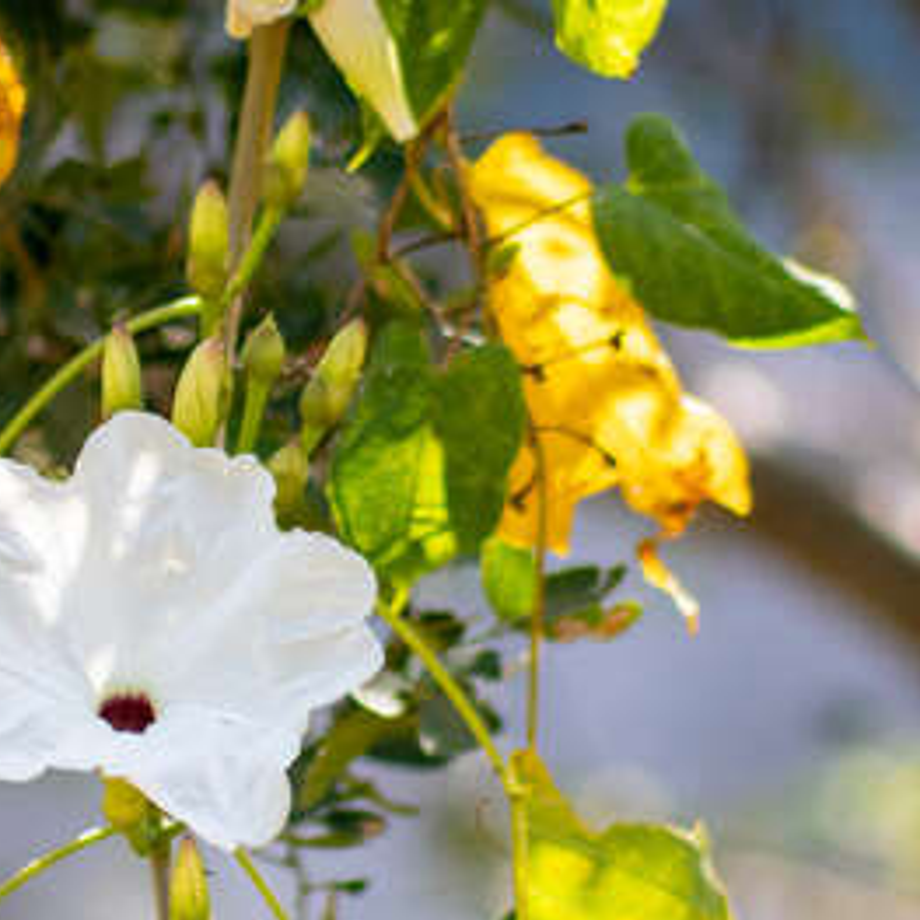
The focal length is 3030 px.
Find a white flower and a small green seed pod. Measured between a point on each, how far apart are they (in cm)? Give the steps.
White flower: at (141, 624), depth ~ 43.7 cm
Small green seed pod: at (208, 243), depth ~ 44.9 cm
Difference in the image plane ~ 5.7 cm
Depth difference = 44.9 - 43.7 = 1.2 cm
Total distance = sqrt(difference in the image plane**2 + depth difference**2) = sqrt(5.7**2 + 1.2**2) = 5.8 cm
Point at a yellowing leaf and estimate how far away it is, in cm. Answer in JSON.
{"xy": [589, 369], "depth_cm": 50.1}
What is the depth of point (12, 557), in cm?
43.3
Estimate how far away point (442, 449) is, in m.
0.459
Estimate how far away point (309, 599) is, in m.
0.427
